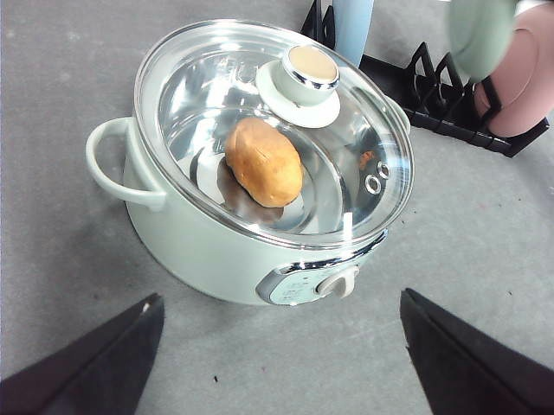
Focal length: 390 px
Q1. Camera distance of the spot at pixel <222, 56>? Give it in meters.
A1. Depth: 0.376 meters.

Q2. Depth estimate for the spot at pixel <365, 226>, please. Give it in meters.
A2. I'd estimate 0.310 meters.

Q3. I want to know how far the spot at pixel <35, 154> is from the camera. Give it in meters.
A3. Its depth is about 0.390 meters.

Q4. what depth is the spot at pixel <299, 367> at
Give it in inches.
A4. I'd estimate 14.5 inches.

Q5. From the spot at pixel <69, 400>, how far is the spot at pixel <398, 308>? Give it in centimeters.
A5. Around 40.9 centimeters, point to point.

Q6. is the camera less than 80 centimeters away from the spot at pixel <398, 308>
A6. Yep.

